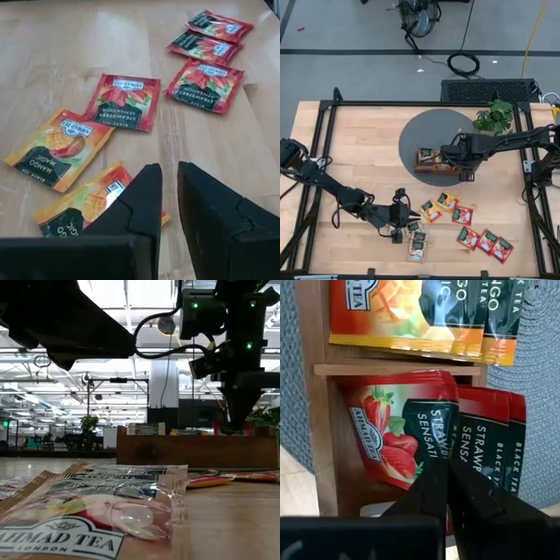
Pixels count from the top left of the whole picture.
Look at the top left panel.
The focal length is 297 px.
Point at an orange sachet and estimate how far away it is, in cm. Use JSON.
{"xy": [87, 207], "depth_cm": 21.4}
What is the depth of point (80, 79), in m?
0.329
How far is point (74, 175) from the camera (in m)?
0.234
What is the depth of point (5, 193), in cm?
22.9
